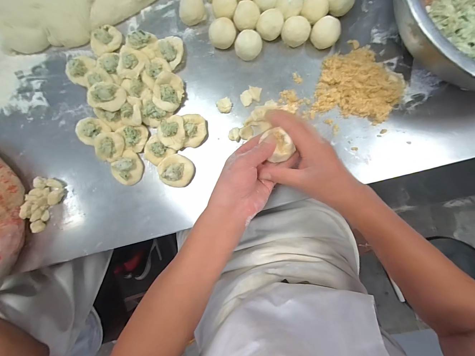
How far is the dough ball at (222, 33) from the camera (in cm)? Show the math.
Opposite edges: (222, 17), (222, 49)
True size ≈ 5.8 cm
Size in pixels = 49 - 17 = 32 px
Focal length ≈ 220 px
Distance = focal length · true size / size in pixels = 220 · 5.8 / 32 = 39.9 cm
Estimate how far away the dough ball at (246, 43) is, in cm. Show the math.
Opposite edges: (248, 29), (248, 61)
True size ≈ 5.5 cm
Size in pixels = 61 - 29 = 32 px
Distance = focal length · true size / size in pixels = 220 · 5.5 / 32 = 37.8 cm
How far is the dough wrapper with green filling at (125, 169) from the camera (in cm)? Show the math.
Opposite edges: (114, 178), (139, 155)
True size ≈ 6.0 cm
Size in pixels = √((139 - 114)² + (178 - 155)²) = 34 px
Distance = focal length · true size / size in pixels = 220 · 6.0 / 34 = 38.8 cm
